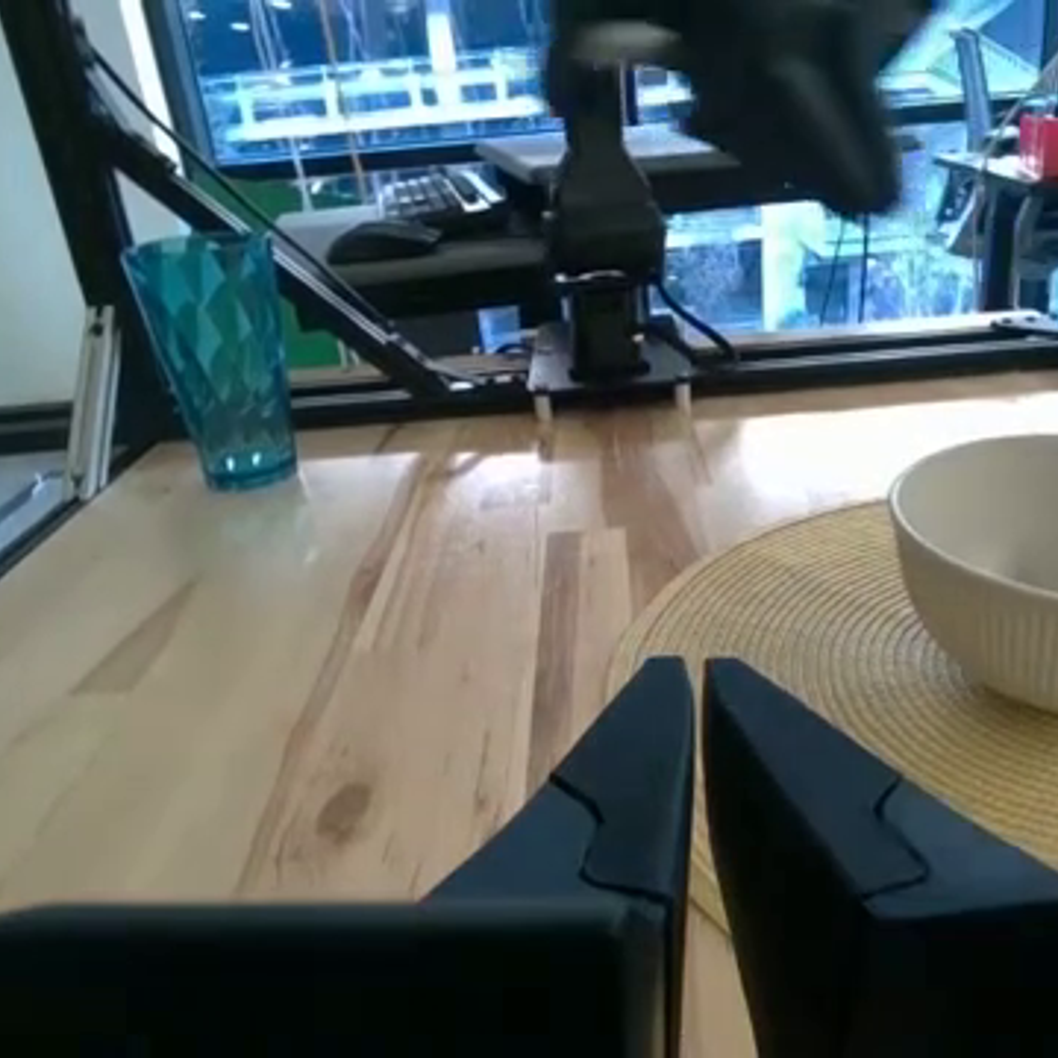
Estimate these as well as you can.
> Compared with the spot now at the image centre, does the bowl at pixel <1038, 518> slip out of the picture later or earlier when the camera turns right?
later
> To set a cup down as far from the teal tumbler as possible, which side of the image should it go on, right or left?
right
